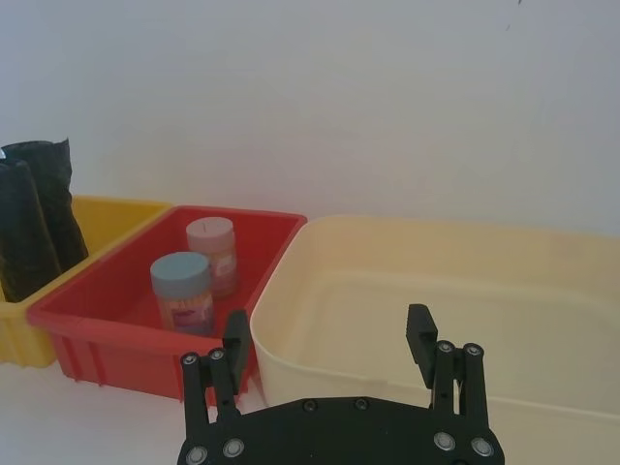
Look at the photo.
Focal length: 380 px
[INFO] lens-to-pixel <340, 131> distance: 48 cm
[INFO] range to pixel <475, 119>: 42 cm
[INFO] distance from camera to pixel <221, 44>: 47 cm
[INFO] sensor-to-pixel <405, 303> distance: 41 cm
[INFO] pixel <489, 74> distance to camera: 39 cm
[INFO] viewer distance to pixel <30, 439>: 27 cm
[INFO] distance from camera to pixel <212, 160>: 55 cm
[INFO] pixel <475, 119> to pixel <489, 74> straight line: 5 cm
